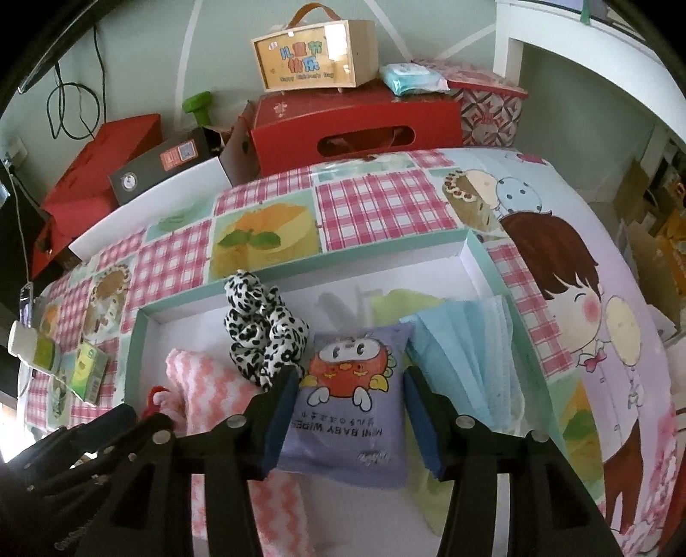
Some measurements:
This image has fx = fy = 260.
Query: Along the viewing direction, how far away is the spot at pixel (135, 305), in inches? Just the number.
Result: 8.9
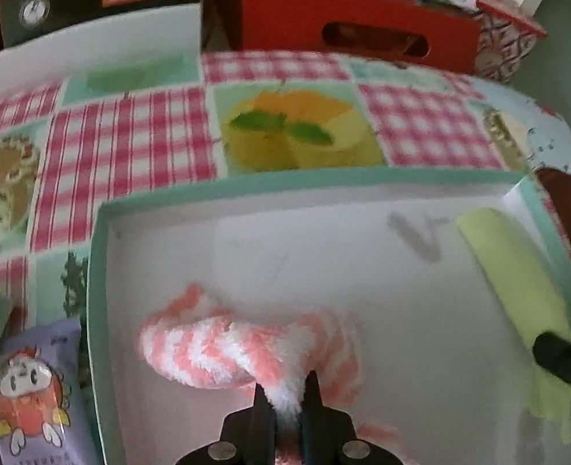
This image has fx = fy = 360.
Query: Along the viewing direction, how far away is the spot at pixel (566, 330), in inches? Just the number.
Result: 5.8
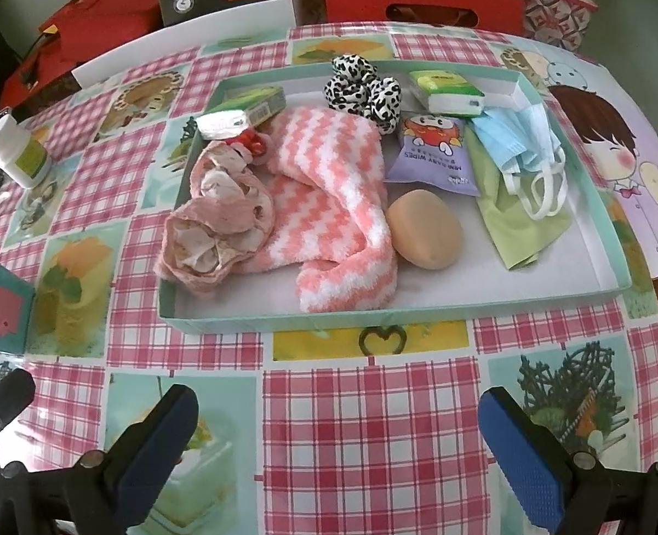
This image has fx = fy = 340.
Query: Along the viewing direction, how far away is the spot at pixel (337, 183), in inches? Just the number.
Result: 7.4
